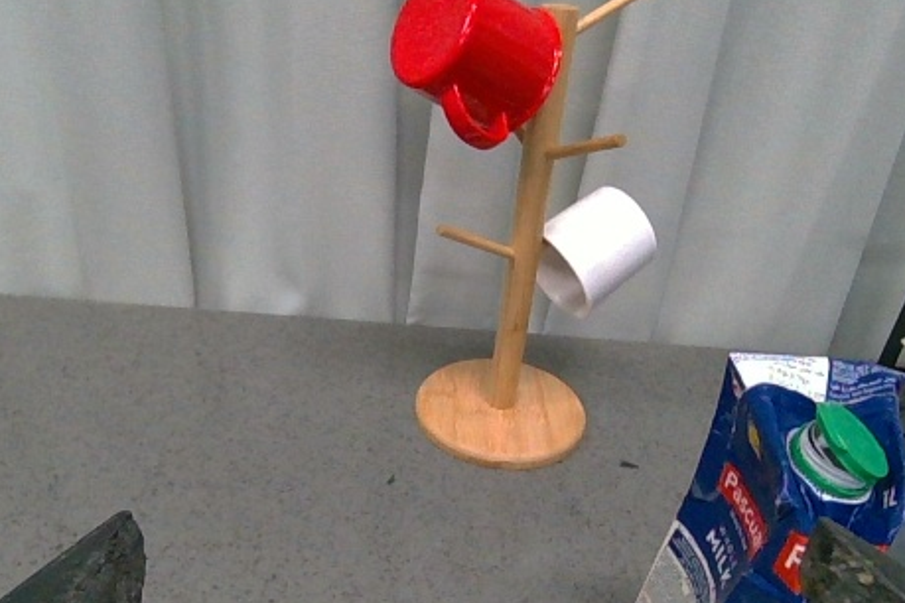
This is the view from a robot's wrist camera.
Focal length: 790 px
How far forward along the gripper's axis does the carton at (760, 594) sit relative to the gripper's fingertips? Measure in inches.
Close to 5.1 inches.
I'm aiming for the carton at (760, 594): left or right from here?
I'm going with right.
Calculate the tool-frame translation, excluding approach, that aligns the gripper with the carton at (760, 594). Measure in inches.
Move 4.8 inches to the right and 5.3 inches down.
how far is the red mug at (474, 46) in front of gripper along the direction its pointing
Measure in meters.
Roughly 0.357 meters.
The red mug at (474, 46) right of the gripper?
yes
